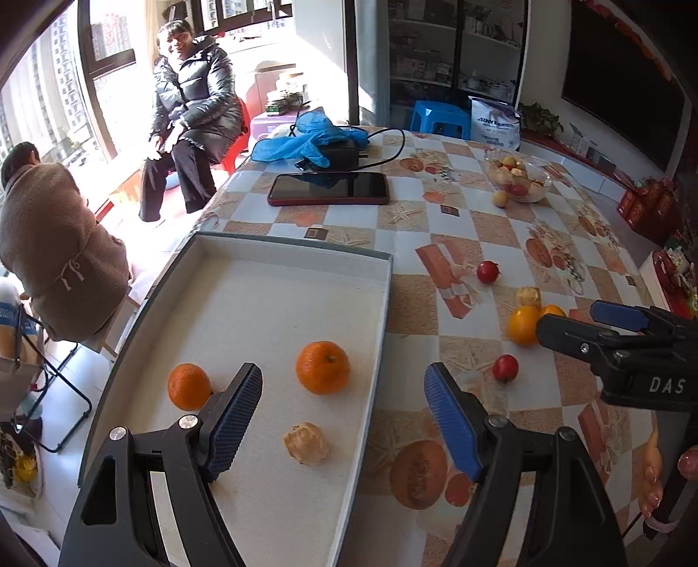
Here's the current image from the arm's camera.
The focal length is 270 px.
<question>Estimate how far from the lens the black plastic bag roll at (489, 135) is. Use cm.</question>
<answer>Not found</answer>
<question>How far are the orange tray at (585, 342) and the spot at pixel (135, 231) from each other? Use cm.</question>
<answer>Not in the image</answer>
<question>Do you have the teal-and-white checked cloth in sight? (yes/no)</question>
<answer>No</answer>
